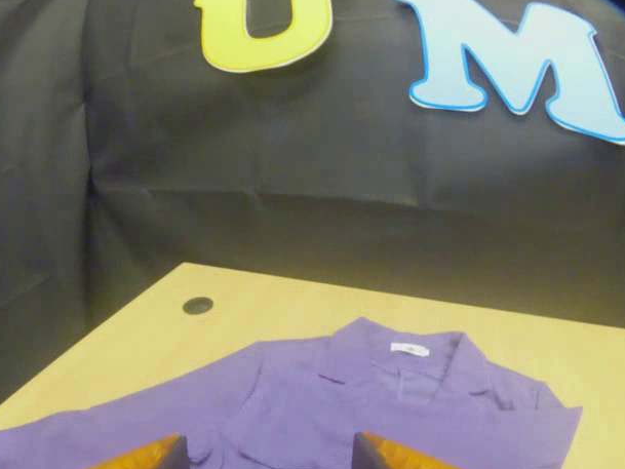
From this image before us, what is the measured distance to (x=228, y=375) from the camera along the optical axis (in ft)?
1.22

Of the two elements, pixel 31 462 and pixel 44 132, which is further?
pixel 44 132

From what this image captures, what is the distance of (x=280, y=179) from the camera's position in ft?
1.95

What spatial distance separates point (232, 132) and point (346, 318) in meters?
0.44

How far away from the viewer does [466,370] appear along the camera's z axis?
0.35 meters

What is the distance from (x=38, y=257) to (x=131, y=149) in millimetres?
469

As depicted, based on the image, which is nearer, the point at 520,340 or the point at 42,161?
the point at 520,340

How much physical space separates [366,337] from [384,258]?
17.8 centimetres

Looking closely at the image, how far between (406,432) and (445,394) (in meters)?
0.08

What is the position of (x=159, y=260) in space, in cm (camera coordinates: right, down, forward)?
(-39.8, 6.6, 79.3)

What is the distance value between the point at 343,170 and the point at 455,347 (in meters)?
0.35

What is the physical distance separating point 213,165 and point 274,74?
0.24m

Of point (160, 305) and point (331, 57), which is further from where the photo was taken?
point (160, 305)

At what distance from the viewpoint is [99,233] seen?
845mm

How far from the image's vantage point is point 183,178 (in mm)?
680

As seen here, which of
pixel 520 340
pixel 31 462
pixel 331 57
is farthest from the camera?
pixel 331 57

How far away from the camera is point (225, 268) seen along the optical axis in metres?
0.71

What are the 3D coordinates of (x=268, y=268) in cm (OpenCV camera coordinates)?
(-9.0, 7.8, 66.5)

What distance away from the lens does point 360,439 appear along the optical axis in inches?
4.80

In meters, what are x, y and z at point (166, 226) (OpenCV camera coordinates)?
(-0.349, -0.032, 0.743)

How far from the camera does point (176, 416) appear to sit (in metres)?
0.30

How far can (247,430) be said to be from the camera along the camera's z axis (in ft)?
0.93

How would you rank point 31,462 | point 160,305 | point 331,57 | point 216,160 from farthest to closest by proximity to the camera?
point 216,160
point 160,305
point 331,57
point 31,462
